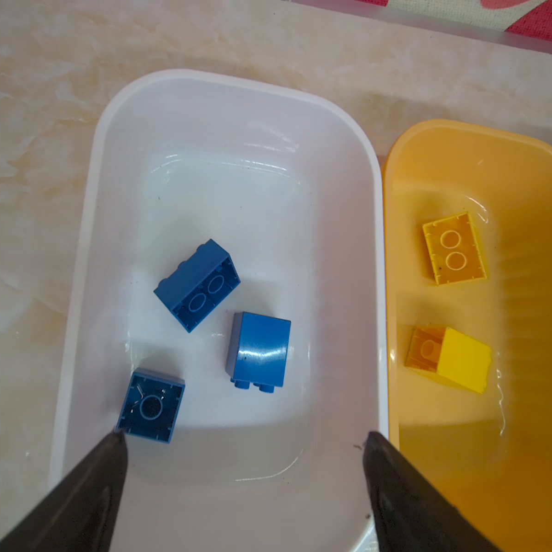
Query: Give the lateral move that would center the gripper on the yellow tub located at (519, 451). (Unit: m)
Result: right: 0.21
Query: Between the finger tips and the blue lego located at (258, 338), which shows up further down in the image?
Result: the finger tips
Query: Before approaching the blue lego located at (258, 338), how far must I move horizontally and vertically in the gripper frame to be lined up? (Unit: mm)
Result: right: 10, down: 33
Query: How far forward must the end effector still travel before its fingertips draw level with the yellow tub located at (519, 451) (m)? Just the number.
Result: 0.09
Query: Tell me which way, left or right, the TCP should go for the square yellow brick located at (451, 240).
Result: right
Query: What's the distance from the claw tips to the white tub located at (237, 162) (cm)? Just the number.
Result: 19
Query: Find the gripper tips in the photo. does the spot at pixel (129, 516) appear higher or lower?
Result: lower
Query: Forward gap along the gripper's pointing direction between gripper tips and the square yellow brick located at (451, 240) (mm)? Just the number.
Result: 160
